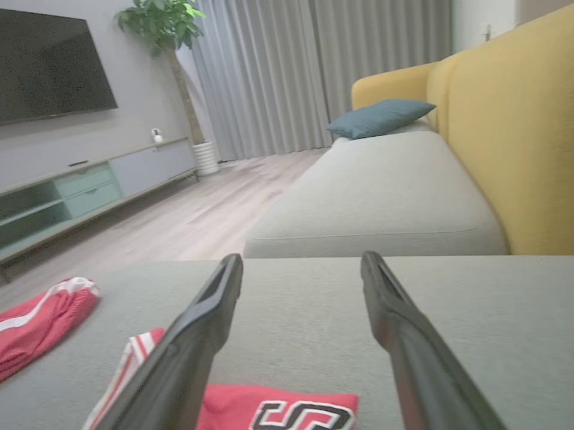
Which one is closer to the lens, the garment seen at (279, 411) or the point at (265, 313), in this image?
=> garment seen at (279, 411)
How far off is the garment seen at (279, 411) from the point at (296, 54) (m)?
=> 3.941
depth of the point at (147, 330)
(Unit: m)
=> 0.367
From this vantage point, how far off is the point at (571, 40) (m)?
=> 0.379
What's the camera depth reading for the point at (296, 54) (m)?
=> 3.577
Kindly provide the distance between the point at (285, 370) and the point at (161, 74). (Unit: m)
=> 3.815
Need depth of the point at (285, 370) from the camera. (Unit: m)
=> 0.260
